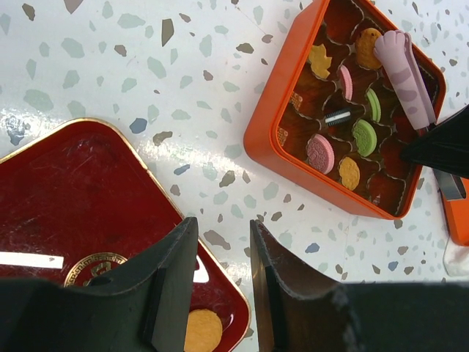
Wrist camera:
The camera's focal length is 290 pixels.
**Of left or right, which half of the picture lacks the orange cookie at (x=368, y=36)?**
Left

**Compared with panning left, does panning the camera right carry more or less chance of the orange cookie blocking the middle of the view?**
More

